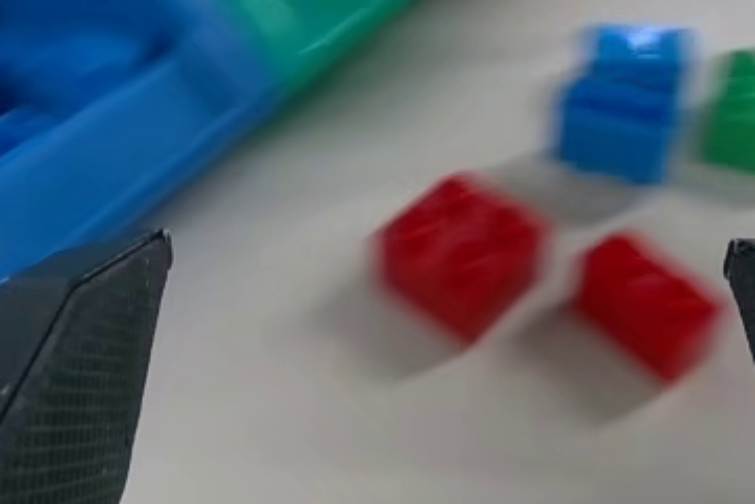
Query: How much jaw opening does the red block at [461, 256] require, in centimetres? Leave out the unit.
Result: 3.7
